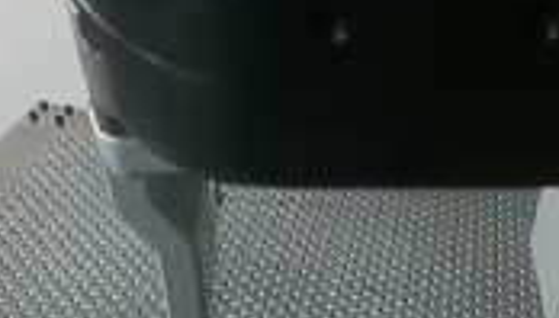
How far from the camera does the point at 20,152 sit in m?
1.057

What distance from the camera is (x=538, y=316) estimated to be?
85.1 centimetres

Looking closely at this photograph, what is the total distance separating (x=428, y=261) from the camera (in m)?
0.920

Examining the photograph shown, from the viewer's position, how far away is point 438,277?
895 mm

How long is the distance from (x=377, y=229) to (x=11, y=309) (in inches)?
14.27

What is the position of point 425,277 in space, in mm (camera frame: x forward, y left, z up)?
(894, -135, -109)

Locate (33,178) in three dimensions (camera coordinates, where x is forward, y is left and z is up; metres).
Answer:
(1.011, 0.251, -0.020)

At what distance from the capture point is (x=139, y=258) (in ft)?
2.920

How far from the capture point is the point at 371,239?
950 millimetres

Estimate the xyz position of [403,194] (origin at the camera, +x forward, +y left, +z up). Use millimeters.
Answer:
(1034, -131, -37)

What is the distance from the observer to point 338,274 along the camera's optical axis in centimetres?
89.1

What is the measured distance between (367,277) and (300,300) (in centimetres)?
7.5

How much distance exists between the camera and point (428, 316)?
0.841 meters

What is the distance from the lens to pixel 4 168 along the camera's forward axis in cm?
102.5
